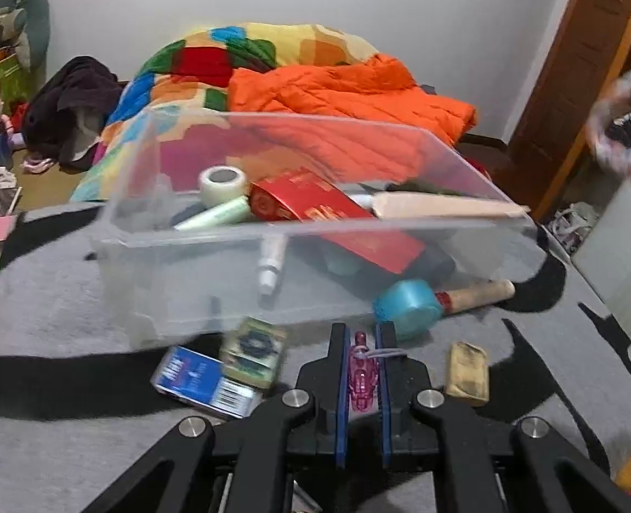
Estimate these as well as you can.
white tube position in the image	(270, 261)
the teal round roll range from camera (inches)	7.0
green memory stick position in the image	Not found.
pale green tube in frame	1.
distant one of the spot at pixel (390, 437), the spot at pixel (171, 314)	spot at pixel (171, 314)
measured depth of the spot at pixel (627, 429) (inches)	5.6
